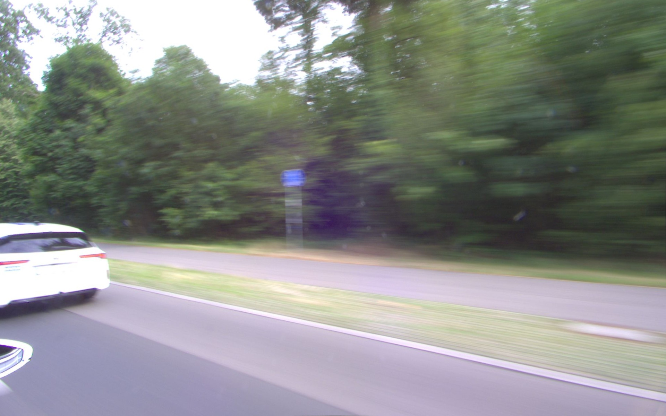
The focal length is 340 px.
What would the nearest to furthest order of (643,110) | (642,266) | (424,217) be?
(643,110) → (642,266) → (424,217)

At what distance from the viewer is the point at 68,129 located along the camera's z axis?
79.4 ft

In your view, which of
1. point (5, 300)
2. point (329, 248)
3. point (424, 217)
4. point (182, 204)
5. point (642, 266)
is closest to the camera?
point (5, 300)

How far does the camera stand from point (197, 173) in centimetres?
1717

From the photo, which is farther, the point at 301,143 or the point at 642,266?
the point at 301,143

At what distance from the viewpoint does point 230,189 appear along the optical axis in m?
16.6

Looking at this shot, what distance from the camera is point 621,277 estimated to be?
7.70 meters

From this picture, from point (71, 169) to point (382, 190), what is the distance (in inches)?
840

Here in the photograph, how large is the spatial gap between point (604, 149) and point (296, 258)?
898cm

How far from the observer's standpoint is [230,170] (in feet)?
54.0

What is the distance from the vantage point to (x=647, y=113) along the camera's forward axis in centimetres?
716

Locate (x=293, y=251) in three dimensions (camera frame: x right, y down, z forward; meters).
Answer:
(-1.56, 1.42, 13.35)

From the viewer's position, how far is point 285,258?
11950mm

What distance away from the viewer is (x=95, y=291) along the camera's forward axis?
5391mm

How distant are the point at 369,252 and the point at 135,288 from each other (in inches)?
293

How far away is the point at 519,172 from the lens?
9.48 m

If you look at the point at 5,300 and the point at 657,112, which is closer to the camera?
the point at 5,300

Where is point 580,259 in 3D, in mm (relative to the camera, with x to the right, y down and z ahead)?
(6641, 1172, 9154)

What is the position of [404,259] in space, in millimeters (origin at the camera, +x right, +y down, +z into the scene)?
(2290, 1409, 10954)

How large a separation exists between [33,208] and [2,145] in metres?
6.02

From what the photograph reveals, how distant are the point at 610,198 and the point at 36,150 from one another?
98.5 feet

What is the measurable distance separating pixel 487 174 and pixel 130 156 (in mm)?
16293

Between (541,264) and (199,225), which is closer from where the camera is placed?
(541,264)
